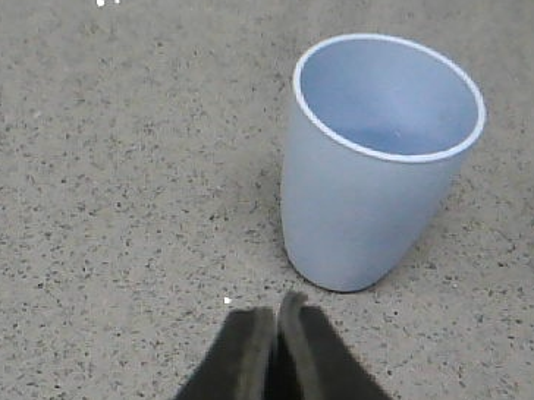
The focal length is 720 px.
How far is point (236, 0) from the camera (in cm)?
50.2
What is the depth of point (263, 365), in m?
0.099
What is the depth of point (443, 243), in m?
0.375
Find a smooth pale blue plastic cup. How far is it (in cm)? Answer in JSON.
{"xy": [379, 161], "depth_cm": 25.9}
